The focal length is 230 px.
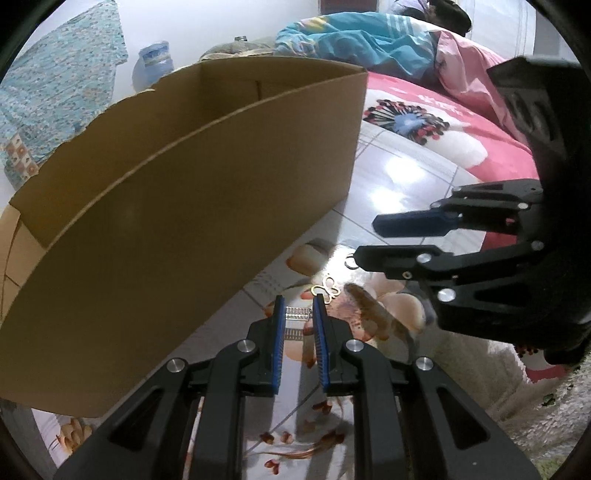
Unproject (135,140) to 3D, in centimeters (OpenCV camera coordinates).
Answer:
(-18.7, -12.6, 19.1)

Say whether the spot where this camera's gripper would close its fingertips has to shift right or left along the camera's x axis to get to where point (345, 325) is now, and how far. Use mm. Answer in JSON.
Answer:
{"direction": "right", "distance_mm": 21}

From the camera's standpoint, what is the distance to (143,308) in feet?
0.274

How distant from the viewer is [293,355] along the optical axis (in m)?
0.125

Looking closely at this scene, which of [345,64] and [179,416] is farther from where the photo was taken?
[345,64]

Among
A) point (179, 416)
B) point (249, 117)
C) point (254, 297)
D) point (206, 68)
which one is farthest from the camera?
point (206, 68)

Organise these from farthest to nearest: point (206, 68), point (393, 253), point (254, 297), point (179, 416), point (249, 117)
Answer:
point (206, 68), point (254, 297), point (393, 253), point (249, 117), point (179, 416)

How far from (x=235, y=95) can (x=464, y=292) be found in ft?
0.861

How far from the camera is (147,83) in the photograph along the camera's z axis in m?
1.153

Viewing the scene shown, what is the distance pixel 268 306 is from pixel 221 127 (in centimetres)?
11.1

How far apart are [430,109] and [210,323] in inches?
15.46

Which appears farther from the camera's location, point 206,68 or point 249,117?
point 206,68

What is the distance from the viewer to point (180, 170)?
0.063 m

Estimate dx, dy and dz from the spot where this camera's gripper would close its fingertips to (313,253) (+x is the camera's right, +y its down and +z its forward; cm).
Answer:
(1.3, -3.2, 3.4)

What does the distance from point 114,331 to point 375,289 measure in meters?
0.155

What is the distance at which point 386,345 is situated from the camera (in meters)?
0.124

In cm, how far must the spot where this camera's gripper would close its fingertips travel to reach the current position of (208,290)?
5.1

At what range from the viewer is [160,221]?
6.9cm

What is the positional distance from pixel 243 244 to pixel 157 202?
62mm

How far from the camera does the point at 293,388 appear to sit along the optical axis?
0.114 metres

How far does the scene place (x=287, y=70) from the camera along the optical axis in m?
0.140

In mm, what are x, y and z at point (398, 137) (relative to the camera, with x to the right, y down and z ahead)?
(121, -132, 226)

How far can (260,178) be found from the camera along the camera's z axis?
97 mm

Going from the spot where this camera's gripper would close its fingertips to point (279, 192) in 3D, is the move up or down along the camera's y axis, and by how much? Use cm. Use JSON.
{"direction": "up", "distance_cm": 6.4}

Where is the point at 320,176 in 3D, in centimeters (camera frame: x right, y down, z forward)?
(1.6, -4.6, 13.9)

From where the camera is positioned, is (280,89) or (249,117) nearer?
(249,117)

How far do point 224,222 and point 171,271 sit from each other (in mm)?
32
